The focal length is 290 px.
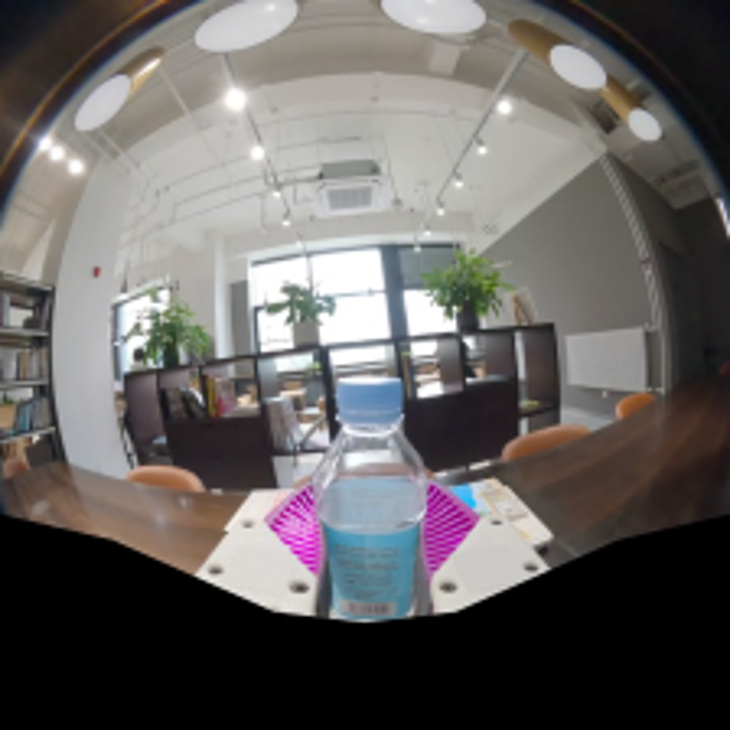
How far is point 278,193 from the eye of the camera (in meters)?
2.518

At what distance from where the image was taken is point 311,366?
18.583 ft

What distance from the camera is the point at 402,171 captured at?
389.2 centimetres

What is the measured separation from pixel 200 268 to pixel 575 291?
21.967 feet

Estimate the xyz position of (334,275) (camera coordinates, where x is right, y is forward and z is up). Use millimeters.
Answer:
(-687, 5933, 1914)

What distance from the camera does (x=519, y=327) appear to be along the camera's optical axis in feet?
5.013

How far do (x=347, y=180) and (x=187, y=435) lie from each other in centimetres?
296.4

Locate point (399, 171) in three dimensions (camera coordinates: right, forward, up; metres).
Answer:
(0.548, 3.886, 3.176)

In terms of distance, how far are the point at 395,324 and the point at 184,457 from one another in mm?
5065

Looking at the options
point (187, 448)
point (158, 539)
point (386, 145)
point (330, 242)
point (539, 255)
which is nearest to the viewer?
point (158, 539)

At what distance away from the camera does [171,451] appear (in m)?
1.436

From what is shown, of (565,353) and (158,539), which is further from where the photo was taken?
(565,353)

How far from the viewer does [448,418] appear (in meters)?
1.501

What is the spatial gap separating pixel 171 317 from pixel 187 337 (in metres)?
0.183

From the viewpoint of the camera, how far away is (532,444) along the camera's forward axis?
768 mm

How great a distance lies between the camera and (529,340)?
1.842 m

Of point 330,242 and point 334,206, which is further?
point 330,242

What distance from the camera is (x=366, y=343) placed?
156.0 cm

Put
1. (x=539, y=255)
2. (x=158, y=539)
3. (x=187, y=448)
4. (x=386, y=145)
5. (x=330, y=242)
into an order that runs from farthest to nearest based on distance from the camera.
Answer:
(x=330, y=242) → (x=539, y=255) → (x=386, y=145) → (x=187, y=448) → (x=158, y=539)

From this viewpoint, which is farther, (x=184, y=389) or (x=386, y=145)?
(x=386, y=145)

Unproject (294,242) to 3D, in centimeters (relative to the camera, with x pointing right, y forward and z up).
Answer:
(-145.4, 535.6, 248.6)

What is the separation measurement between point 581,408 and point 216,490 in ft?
13.339

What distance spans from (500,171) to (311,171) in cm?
303.3
